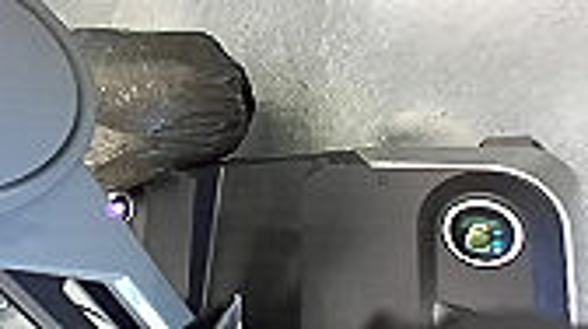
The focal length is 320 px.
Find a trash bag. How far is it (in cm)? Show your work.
Pixel: (176, 103)
Edges: (161, 33), (172, 169)
Apparent span = sqrt((172 - 161)^2 + (169 - 33)^2) = 136 px
Physical span ≈ 19.3 cm
Depth = focal length * physical span / apparent span = 320 * 19.3 / 136 = 45.4 cm
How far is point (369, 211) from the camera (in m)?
0.30
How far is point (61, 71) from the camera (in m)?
0.19
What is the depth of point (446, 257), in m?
0.26
